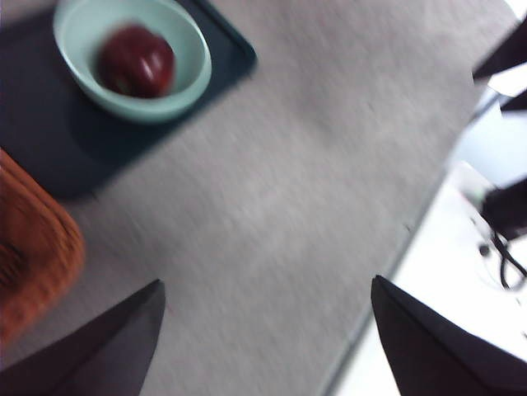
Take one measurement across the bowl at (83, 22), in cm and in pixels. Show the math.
Physical span ~ 12.1 cm
Opposite edges: (65, 61), (211, 61)
Apparent span = 211 - 65 = 146 px
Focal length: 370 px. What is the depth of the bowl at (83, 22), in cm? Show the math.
Depth = focal length * physical span / apparent span = 370 * 12.1 / 146 = 30.7 cm
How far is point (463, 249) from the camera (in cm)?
45.4
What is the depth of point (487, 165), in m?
0.532
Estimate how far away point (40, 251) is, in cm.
25.3
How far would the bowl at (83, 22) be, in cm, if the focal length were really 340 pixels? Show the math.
Depth = focal length * physical span / apparent span = 340 * 12.1 / 146 = 28.2 cm
